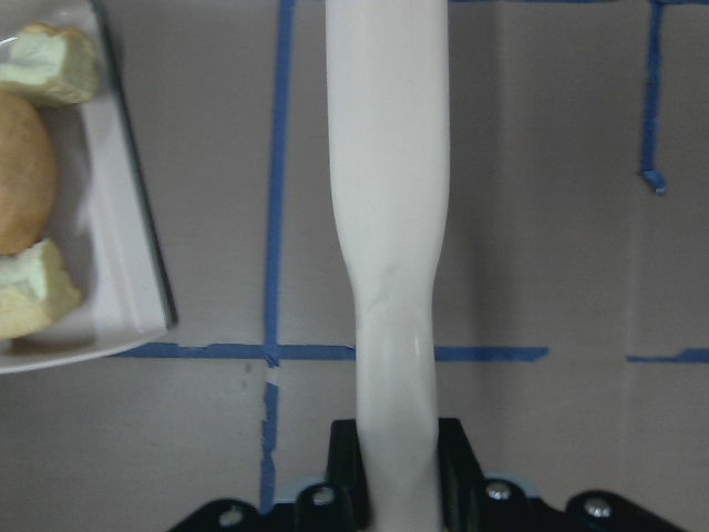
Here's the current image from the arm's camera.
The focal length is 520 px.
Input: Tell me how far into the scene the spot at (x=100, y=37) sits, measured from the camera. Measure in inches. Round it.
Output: ~13 inches.
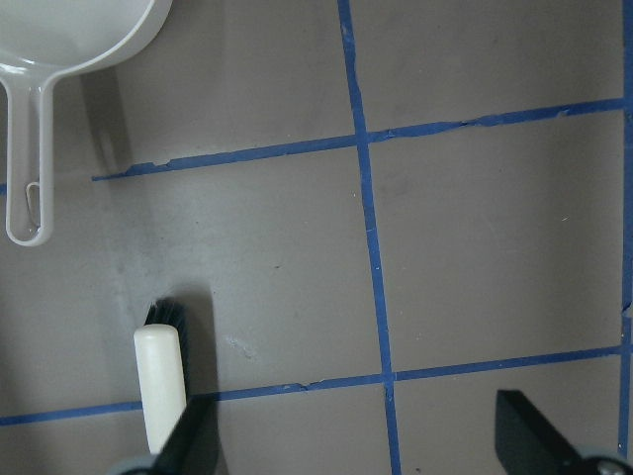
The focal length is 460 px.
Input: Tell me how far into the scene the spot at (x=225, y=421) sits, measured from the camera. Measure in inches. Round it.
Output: ~19 inches.
